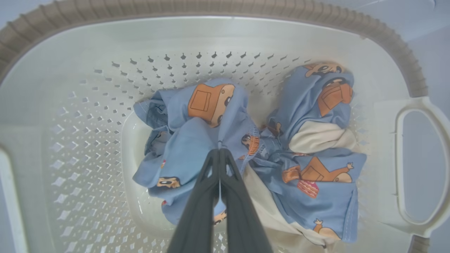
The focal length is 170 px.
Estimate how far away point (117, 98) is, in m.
0.162
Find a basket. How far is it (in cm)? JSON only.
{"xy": [80, 69], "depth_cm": 10.7}
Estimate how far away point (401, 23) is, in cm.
17.5
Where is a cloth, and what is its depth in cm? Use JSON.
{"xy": [308, 177], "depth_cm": 14.5}
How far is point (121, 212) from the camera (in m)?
0.179
